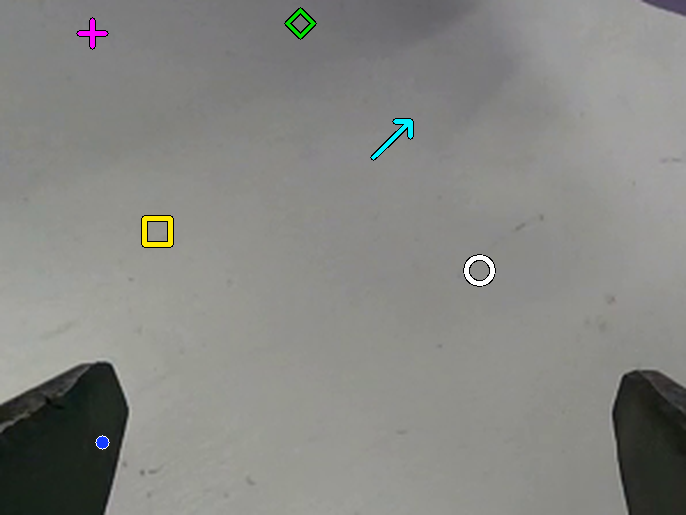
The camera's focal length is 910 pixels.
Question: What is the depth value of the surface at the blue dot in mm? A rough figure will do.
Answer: I'd estimate 145 mm.

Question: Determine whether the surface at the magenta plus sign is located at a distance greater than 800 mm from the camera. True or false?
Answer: false

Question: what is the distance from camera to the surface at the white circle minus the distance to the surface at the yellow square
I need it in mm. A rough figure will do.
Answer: Around 52 mm deeper.

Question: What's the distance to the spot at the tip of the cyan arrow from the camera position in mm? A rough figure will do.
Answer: 398 mm or so.

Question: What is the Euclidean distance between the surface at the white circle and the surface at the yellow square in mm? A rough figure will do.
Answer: Looks like 135 mm.

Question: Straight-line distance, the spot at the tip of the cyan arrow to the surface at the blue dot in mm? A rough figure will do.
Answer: approx 277 mm

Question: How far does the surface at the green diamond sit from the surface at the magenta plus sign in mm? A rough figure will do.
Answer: 90 mm or so.

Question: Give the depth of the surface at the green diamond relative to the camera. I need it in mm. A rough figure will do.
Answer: Depth: 395 mm.

